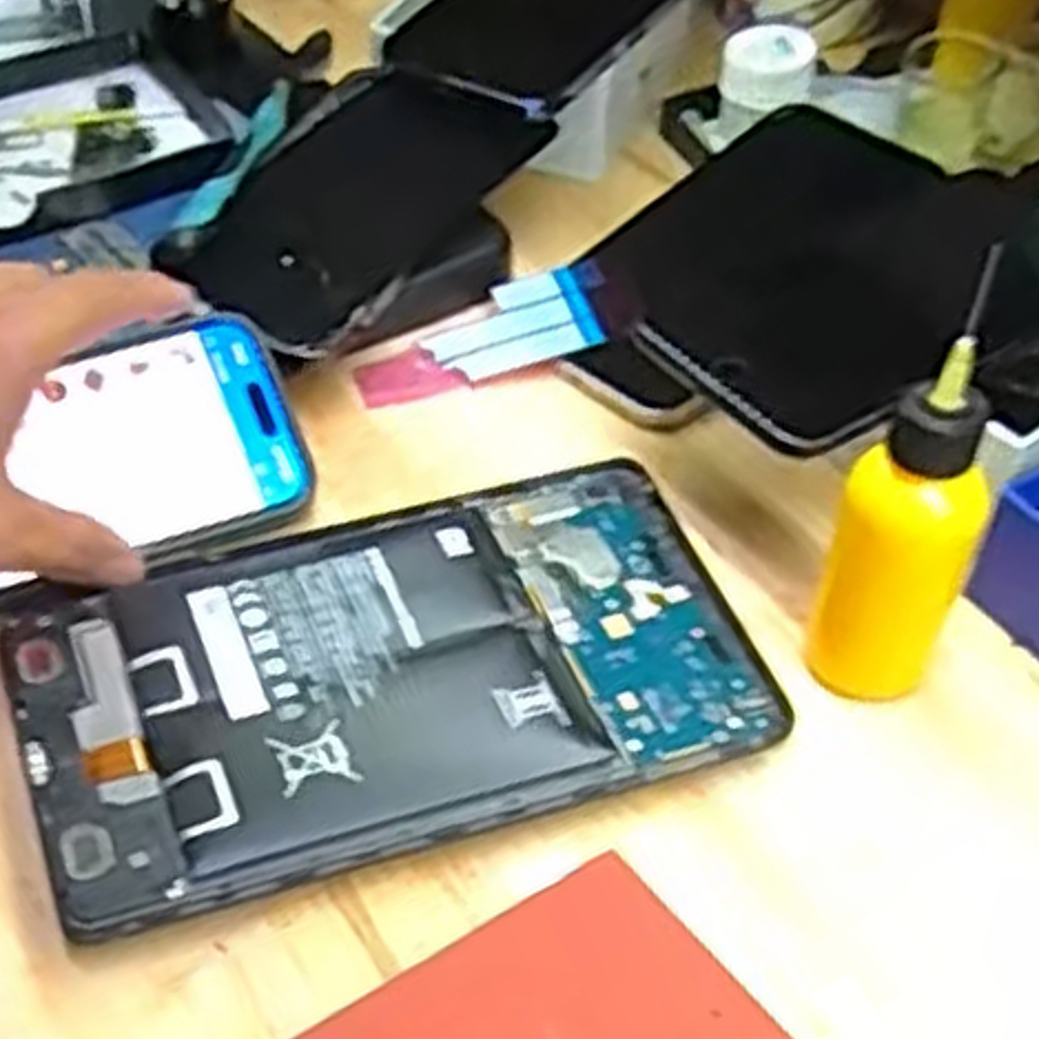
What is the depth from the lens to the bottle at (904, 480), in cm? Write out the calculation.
Edges: (999, 244), (846, 701)
Real size across the line of sight ≈ 12.5 cm
Size in pixels = √((999 - 846)² + (701 - 244)²) = 482 px
Focal length ≈ 1500 px
Distance from the camera = focal length × real size / size in pixels = 1500 × 12.5 / 482 = 38.9 cm
